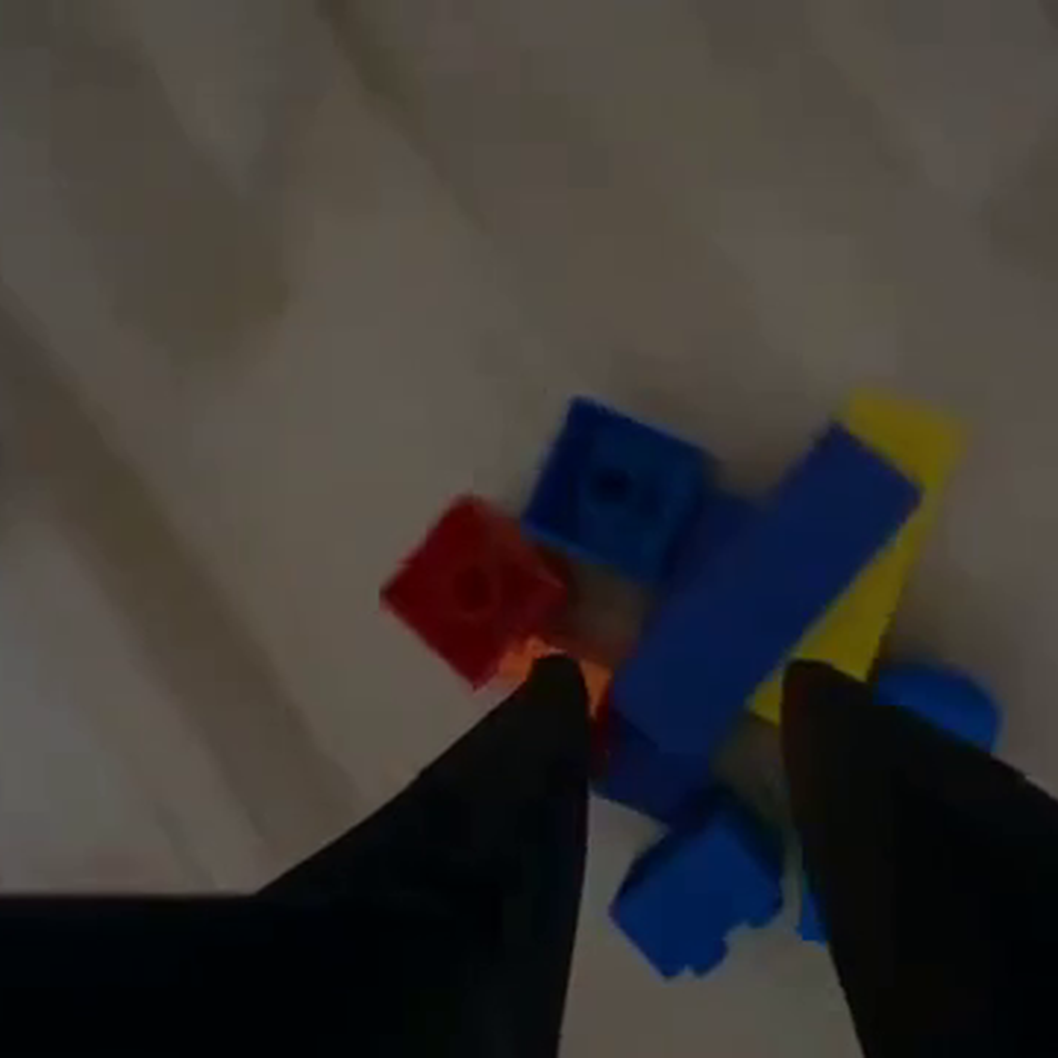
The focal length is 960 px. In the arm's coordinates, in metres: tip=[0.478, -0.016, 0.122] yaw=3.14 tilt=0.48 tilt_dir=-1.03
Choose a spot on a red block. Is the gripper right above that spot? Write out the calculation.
Red block: at (474, 592)
Going straight down, the gripper lands at: (797, 645)
Error right in the image: about -0.070 m
Error up in the image: about 0.013 m
Image right, in the arm's axes = (cos(yaw), sin(yaw)) = (cos(3.14), sin(3.14)) = (-1.000, 0.002)
Image up, in the arm's axes = (-sin(yaw), cos(yaw)) = (-0.002, -1.000)
Move = error right * image right + error up * image up = -0.070 * (-1.000, 0.002) + 0.013 * (-0.002, -1.000) = (0.070, -0.013) m
Goal = tip + move = (0.478, -0.016) + (0.070, -0.013) = (0.548, -0.029) m
Distance to move = sqrt(0.070^2 + (-0.013)^2) = 0.071 m
Lined up (within 0.02 m)? 0.071 >= 0.02, so no
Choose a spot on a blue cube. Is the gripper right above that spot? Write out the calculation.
Blue cube: at (624, 474)
Going straight down, the gripper lands at: (797, 645)
Error right in the image: about -0.036 m
Error up in the image: about 0.039 m
Image right, in the arm's axes = (cos(yaw), sin(yaw)) = (cos(3.14), sin(3.14)) = (-1.000, 0.002)
Image up, in the arm's axes = (-sin(yaw), cos(yaw)) = (-0.002, -1.000)
Move = error right * image right + error up * image up = -0.036 * (-1.000, 0.002) + 0.039 * (-0.002, -1.000) = (0.036, -0.039) m
Goal = tip + move = (0.478, -0.016) + (0.036, -0.039) = (0.514, -0.055) m
Distance to move = sqrt(0.036^2 + (-0.039)^2) = 0.053 m
Lined up (within 0.02 m)? 0.053 >= 0.02, so no
